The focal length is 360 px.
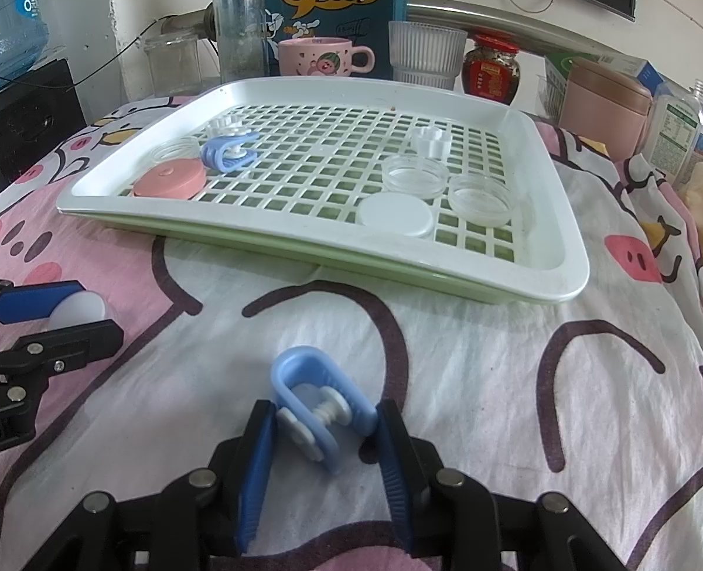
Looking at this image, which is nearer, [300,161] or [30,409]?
[30,409]

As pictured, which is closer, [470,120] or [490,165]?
[490,165]

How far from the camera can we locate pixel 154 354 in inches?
5.28

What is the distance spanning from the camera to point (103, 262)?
0.175m

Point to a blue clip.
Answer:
(312, 395)

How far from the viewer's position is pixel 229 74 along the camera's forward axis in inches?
15.12

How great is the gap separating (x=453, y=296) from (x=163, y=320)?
0.431 feet

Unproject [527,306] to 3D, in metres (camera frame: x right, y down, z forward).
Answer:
(0.084, 0.009, 0.158)

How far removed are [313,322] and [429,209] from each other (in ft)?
0.260

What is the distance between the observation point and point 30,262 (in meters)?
0.179

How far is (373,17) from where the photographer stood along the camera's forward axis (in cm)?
35.7

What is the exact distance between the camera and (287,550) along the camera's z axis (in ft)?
0.275

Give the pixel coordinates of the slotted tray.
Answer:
[535, 267]

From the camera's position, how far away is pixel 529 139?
22.5cm

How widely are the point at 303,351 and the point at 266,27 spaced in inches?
18.70

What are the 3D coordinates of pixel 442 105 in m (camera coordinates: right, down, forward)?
(0.084, -0.165, 0.292)

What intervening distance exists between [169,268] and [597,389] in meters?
0.215

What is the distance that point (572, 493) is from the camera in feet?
0.315
